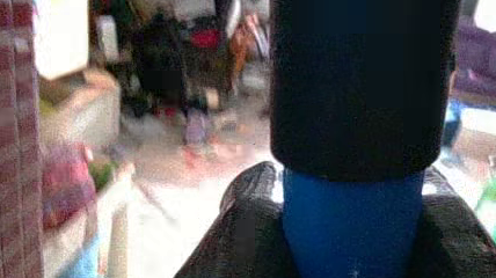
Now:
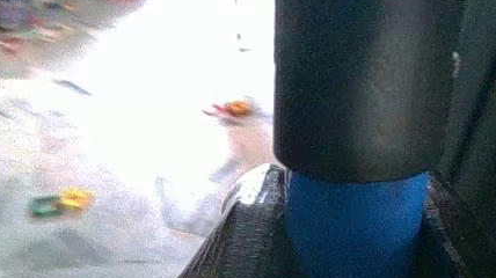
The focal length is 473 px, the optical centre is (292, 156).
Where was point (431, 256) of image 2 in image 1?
on the gripper
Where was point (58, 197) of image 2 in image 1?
out of view
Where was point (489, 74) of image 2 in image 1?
out of view
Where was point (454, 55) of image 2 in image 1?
on the gripper
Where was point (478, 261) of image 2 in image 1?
on the gripper
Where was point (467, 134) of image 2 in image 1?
out of view
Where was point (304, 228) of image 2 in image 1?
on the gripper
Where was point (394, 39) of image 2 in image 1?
moved
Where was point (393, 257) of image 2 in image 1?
on the gripper
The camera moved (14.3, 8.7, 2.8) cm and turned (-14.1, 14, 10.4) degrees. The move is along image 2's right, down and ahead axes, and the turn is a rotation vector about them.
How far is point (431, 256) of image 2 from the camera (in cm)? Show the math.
Same point in image 1: it moves with the camera, so can't triangulate
Estimated depth ≈ 6.8 cm
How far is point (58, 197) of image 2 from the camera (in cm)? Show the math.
Same point in image 1: out of view, so can't triangulate
Estimated depth ≈ 128.3 cm
